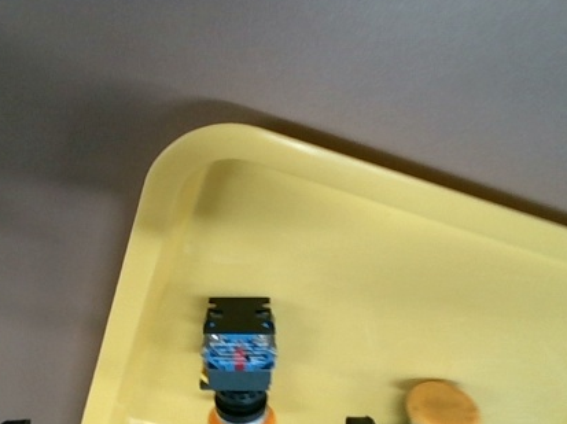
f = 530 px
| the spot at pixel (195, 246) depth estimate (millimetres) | 260 |
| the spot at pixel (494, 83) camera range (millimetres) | 228 |
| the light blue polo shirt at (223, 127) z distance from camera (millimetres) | not visible |
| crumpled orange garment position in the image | not found |
